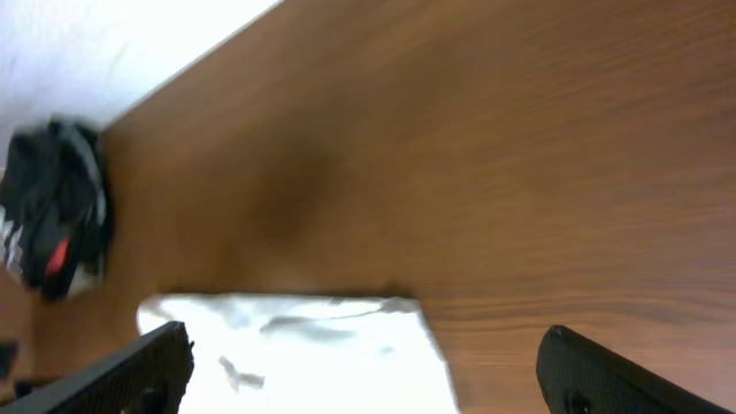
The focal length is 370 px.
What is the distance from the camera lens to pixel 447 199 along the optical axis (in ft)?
1.12

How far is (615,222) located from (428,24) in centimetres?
24.7

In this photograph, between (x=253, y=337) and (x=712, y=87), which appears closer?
(x=712, y=87)

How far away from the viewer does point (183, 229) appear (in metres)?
0.57

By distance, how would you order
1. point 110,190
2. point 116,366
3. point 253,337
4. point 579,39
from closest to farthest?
point 116,366
point 579,39
point 253,337
point 110,190

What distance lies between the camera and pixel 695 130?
0.25 m

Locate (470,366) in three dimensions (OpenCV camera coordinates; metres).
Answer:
(0.091, 0.138, 0.319)

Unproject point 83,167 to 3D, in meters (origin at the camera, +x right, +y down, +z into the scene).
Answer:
(-0.519, -0.071, 0.681)

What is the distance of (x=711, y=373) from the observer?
0.24 meters

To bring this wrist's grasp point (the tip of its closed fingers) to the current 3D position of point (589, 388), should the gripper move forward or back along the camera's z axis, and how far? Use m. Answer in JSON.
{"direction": "back", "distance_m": 0.020}

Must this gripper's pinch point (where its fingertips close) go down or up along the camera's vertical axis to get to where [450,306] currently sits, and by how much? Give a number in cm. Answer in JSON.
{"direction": "down", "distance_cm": 5.5}

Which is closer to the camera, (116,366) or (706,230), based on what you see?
(116,366)

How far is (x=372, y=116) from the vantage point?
396mm

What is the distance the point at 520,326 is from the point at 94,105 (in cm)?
75.9

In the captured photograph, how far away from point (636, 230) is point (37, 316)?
114.3 cm

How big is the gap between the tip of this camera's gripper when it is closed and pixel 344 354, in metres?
0.32

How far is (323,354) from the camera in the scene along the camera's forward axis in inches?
15.78

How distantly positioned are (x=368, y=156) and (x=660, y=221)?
25.2 centimetres

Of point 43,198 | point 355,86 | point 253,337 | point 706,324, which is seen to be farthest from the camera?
point 43,198

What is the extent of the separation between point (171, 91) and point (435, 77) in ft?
1.56

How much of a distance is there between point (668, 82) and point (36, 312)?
3.927 ft

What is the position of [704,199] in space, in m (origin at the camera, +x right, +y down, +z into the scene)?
(0.226, -0.004, 0.245)

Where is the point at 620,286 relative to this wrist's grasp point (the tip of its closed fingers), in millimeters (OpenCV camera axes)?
(184, 24, 171)

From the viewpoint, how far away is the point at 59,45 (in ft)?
1.65

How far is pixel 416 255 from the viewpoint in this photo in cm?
35.4

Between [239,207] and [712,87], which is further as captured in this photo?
[239,207]

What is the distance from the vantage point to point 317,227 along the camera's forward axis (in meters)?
0.42
